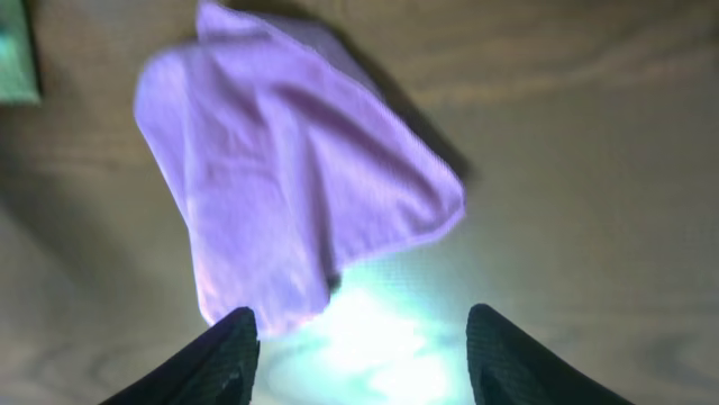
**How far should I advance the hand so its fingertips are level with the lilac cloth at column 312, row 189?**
20.9 cm.

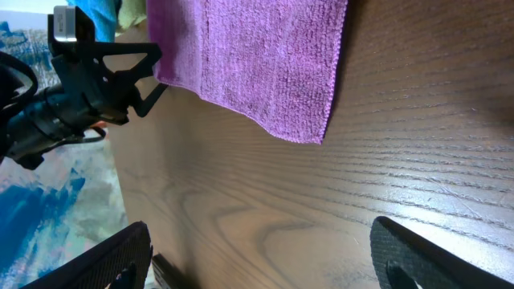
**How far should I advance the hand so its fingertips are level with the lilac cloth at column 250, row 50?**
16.0 cm.

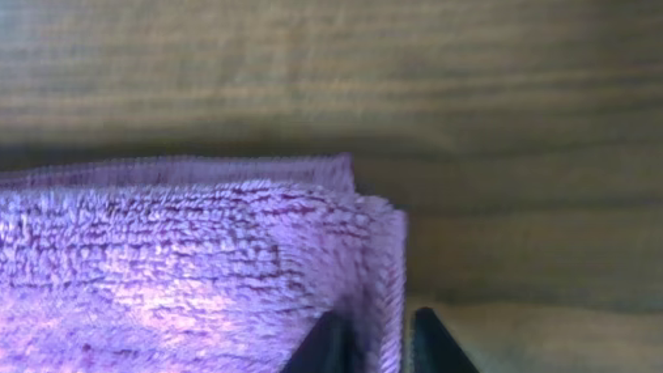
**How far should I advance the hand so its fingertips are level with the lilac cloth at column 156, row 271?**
2.7 cm.

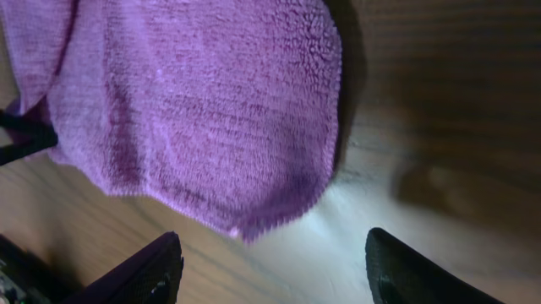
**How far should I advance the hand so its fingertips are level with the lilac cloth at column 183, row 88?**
7.4 cm.

